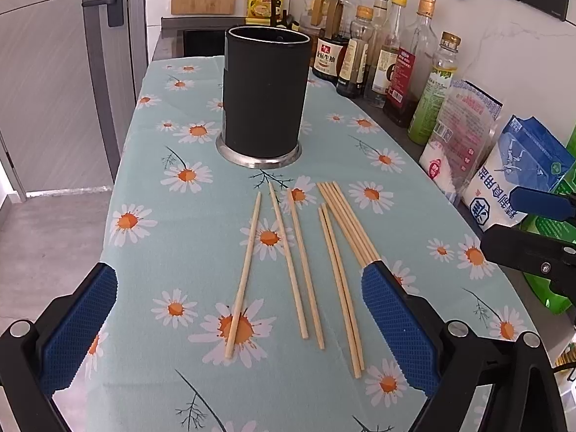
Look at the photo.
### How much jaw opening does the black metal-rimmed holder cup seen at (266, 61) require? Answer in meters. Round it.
0.10 m.

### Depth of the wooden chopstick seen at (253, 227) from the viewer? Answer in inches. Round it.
12 in.

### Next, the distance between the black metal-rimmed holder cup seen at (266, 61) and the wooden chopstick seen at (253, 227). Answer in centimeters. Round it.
18 cm.

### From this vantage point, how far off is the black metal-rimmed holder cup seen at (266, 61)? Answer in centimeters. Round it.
31 cm.

